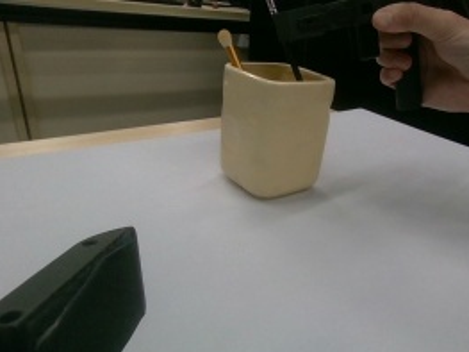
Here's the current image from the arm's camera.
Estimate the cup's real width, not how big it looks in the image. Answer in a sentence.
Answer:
A gripper closing on the cup needs an opening of about 0.100 m.
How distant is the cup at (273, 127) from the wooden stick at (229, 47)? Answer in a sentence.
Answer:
The estimated distance from the cup to the wooden stick is 0.091 m.
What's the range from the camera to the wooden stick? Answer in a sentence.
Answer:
The wooden stick has a depth from the camera of 0.350 m.
